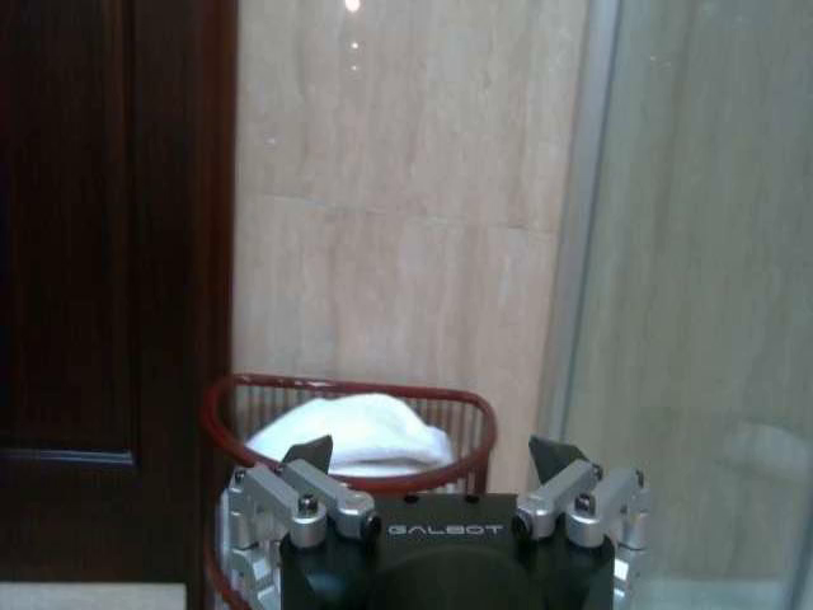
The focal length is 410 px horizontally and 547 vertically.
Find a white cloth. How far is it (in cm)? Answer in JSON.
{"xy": [382, 439], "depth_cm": 48.6}
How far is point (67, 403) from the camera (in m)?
0.707
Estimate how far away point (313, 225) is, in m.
0.614
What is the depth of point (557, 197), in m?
0.652
